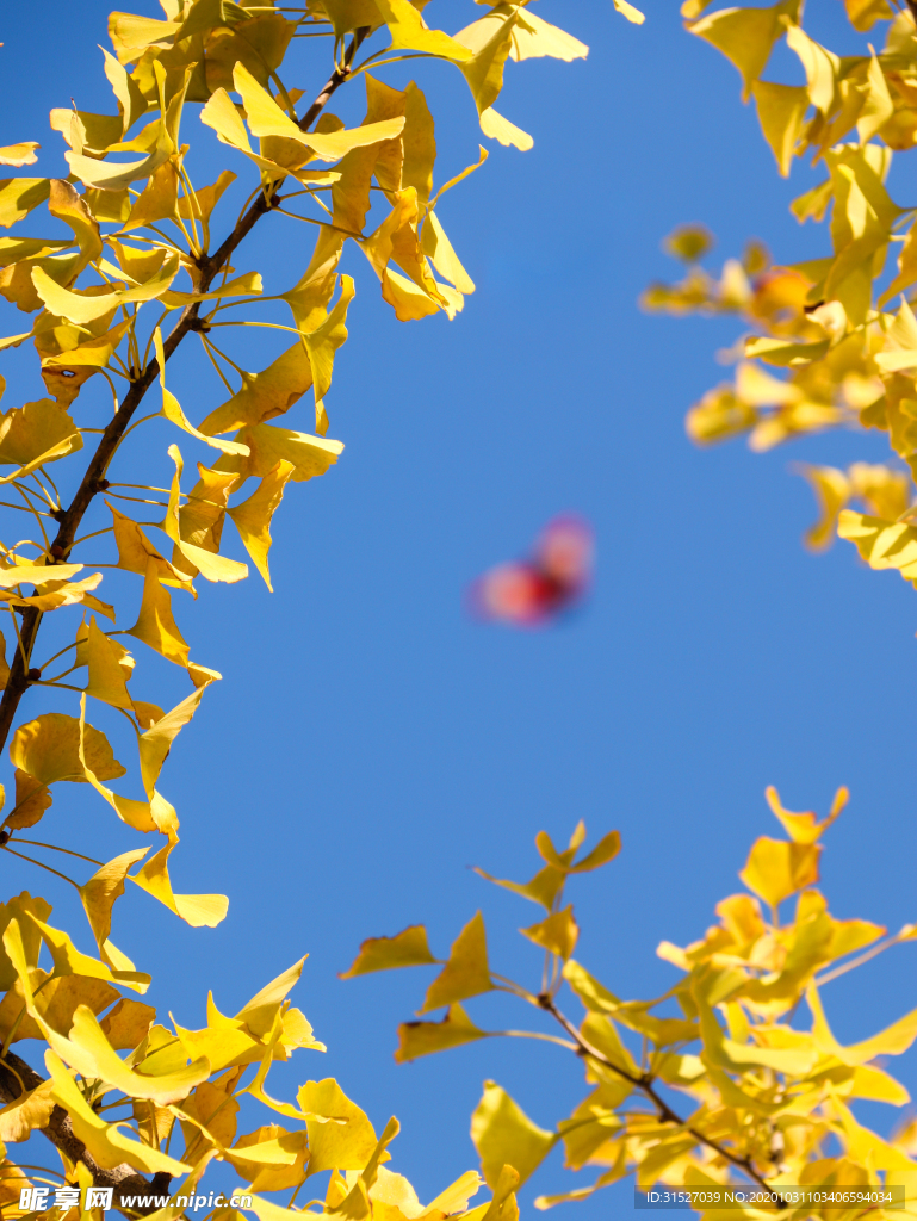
measured depth of the yellow ginkgo leaf at (105,1132):
50.1 cm
sensor-to-point at (140,264) distance:
62.2 cm
range to the point at (762,868):
54.1 cm
